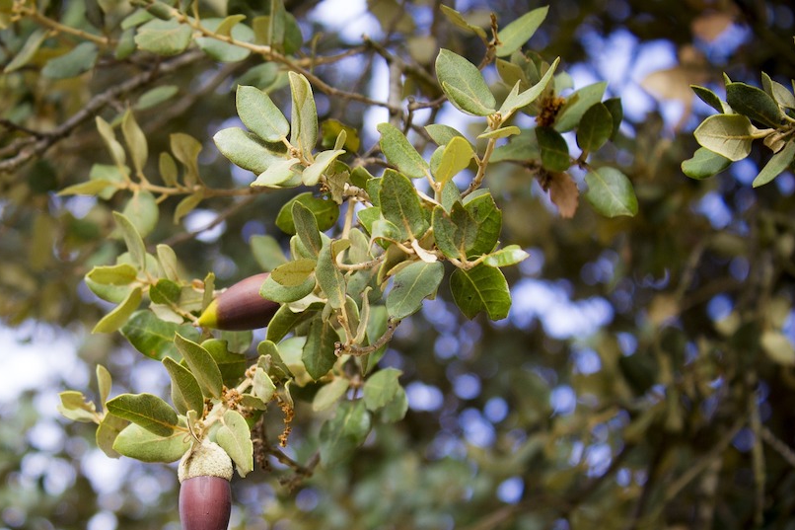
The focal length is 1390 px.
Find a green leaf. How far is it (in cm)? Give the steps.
Pixel: (303, 114)
Opposite edges: (298, 73), (308, 158)
Size in pixels = sqrt((308 - 298)^2 + (158 - 73)^2) = 86 px
Real size: about 2.3 cm
Distance from the camera = focal length * real size / size in pixels = 1390 * 2.3 / 86 = 37.2 cm
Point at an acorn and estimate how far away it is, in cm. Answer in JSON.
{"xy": [204, 499], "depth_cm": 37.6}
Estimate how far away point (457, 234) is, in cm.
37.0
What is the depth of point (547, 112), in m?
0.444
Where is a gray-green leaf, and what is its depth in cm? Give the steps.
Pixel: (144, 413)
Opposite edges: (108, 399), (177, 422)
Size in pixels = sqrt((177 - 108)^2 + (422 - 399)^2) = 73 px
Real size: about 2.0 cm
Distance from the camera = focal length * real size / size in pixels = 1390 * 2.0 / 73 = 38.1 cm
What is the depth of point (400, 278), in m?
0.377
